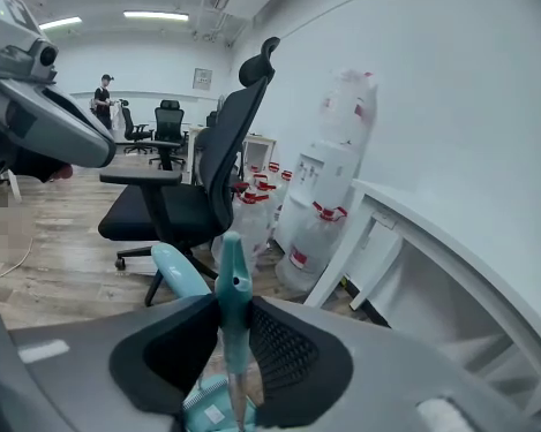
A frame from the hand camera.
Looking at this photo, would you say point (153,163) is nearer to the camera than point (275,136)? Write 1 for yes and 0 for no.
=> 0
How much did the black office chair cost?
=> Can't tell from the photo
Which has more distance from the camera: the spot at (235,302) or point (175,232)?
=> Point (175,232) sits farther back.
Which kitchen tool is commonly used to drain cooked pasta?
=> A colander
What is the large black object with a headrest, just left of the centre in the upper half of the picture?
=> It is an office chair.
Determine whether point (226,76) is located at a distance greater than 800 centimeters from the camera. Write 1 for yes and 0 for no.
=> 0
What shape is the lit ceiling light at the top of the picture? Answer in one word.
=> Rectangular
